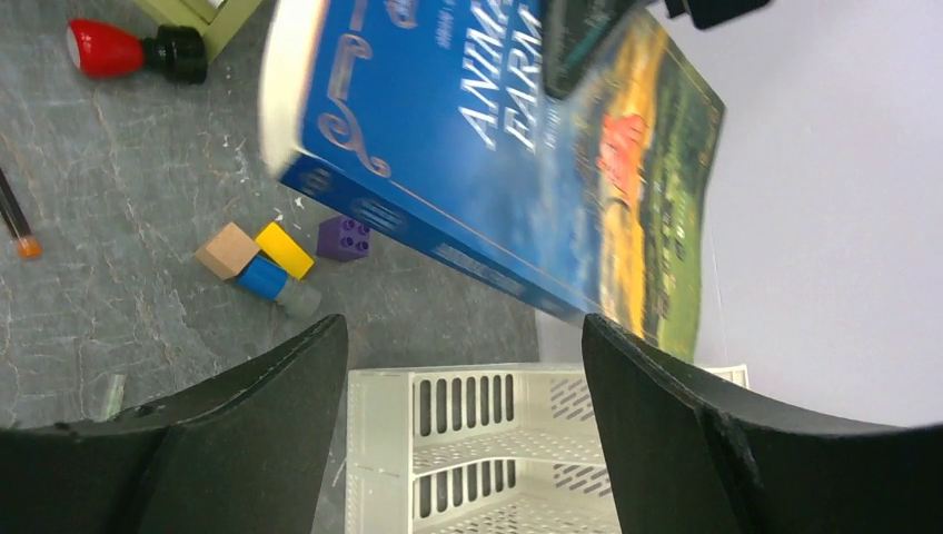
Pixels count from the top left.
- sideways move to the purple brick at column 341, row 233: 110 mm to the left
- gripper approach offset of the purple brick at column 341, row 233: 210 mm
